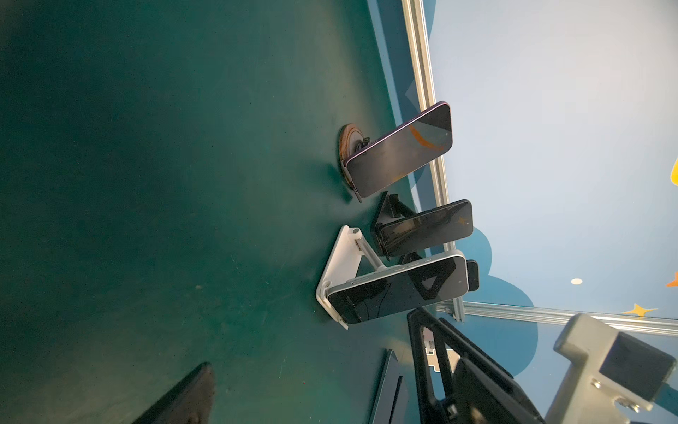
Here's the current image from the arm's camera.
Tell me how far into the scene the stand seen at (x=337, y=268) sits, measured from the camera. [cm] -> 28.8
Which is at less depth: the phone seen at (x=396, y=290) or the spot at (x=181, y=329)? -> spot at (x=181, y=329)
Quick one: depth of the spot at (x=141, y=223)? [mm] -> 135
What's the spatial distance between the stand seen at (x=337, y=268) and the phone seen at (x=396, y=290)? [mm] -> 74
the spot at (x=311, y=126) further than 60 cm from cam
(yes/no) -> no
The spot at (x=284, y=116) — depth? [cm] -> 23.4
